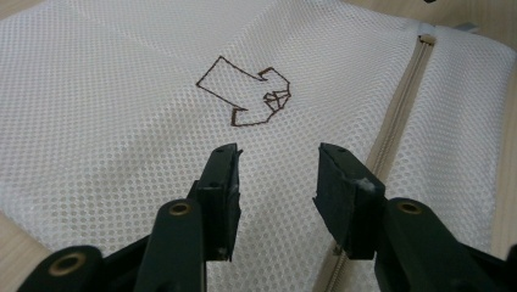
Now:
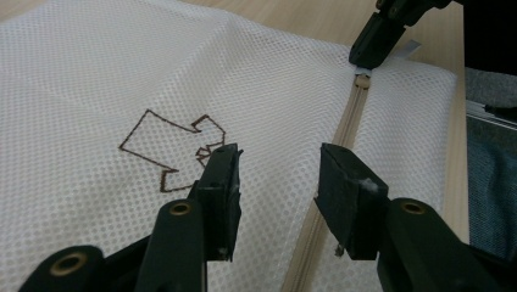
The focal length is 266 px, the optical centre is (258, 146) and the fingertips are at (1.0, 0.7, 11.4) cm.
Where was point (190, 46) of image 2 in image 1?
[258, 7]
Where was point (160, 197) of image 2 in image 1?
[231, 129]
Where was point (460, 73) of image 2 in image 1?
out of view
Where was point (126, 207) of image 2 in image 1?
[201, 134]
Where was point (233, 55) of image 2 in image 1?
[296, 19]
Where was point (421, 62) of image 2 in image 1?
[482, 34]
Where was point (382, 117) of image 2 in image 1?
[444, 75]
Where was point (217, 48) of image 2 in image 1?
[281, 11]
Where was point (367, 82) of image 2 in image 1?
[433, 38]
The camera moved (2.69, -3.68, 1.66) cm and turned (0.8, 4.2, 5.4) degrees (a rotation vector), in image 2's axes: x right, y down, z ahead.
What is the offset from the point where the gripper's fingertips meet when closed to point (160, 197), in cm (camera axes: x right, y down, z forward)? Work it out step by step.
Same point in image 1: (231, 129)
Lens distortion: small
Without the rotation = (231, 129) rotated by (-0.8, -4.2, -5.4) degrees = (210, 136)
Disparity in y = 136 - 197 = -61 px
Pixels from centre = 136 - 146 = -10 px
Depth = (focal length * move down - pixels from centre * move ahead) / disparity = (266 * (-3.68) - (-10) * 1.66) / (-61) = (-978.88 - (-16.6)) / (-61) = -962.28 / (-61) = 15.8 cm
Right of the camera = (x - centre x) * depth / focal length = (160 - 258) * 15.8 / 266 = -5.8 cm
Down from the camera = (y - centre y) * depth / focal length = (197 - 146) * 15.8 / 266 = 3.0 cm
From the fingertips = (right, down, depth) - fingertips = (-5.8, 3.0, 15.8) - (1.0, 0.7, 11.4) = (-6.8, 2.3, 4.4) cm
Between the fingers? no
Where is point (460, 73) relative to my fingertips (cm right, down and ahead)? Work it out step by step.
Same point in image 1: out of view, so can't triangulate
Depth by eye ≈ 23.2 cm
Right of the camera ≈ 17.8 cm
Down from the camera ≈ -6.4 cm
From the fingertips = (right, down, depth) - fingertips = (17.8, -6.4, 23.2) - (1.0, 0.7, 11.4) = (16.8, -7.1, 11.8) cm
Between the fingers? no
